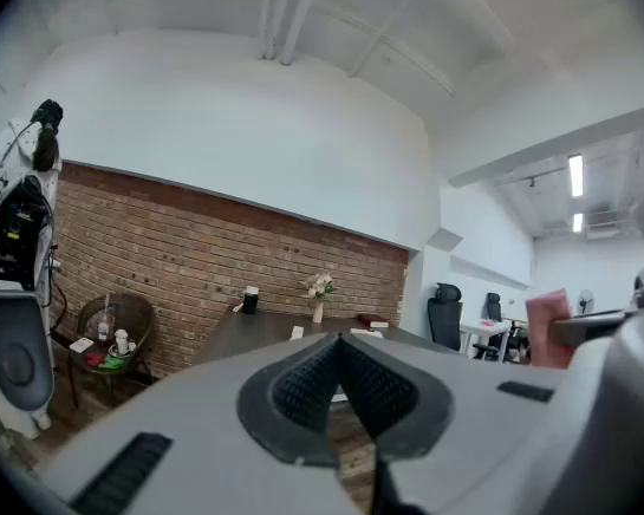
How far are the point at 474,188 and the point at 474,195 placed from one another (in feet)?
0.415

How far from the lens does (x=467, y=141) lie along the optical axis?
3.723 feet

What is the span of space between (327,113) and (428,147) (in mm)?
1238

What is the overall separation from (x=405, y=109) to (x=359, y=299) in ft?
7.089

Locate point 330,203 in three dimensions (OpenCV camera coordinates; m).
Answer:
(0.055, -0.375, 1.199)

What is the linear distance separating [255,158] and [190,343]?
4.244 ft

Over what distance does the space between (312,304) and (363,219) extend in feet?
2.409

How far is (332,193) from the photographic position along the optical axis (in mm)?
1205

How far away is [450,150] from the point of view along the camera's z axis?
131.6 cm

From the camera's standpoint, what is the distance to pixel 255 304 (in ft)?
3.436

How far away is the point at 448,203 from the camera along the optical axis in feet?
4.434

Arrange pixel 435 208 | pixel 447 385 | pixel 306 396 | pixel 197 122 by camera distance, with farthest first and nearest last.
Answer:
pixel 435 208 > pixel 197 122 > pixel 306 396 > pixel 447 385

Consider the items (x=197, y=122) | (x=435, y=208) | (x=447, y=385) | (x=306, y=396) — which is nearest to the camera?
(x=447, y=385)

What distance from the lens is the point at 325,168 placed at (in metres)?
1.190

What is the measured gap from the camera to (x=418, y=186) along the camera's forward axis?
4.930 feet

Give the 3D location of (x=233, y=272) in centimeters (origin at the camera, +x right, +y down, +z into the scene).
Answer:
(-58.2, 10.2, 111.7)

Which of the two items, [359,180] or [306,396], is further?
[359,180]

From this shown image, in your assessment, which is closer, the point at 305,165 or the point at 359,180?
the point at 305,165

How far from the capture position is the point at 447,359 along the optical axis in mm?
67

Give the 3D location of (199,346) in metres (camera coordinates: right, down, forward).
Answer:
(-0.824, 0.606, 1.020)

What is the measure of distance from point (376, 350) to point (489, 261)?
3.054 meters

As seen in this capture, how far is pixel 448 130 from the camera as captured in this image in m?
1.333
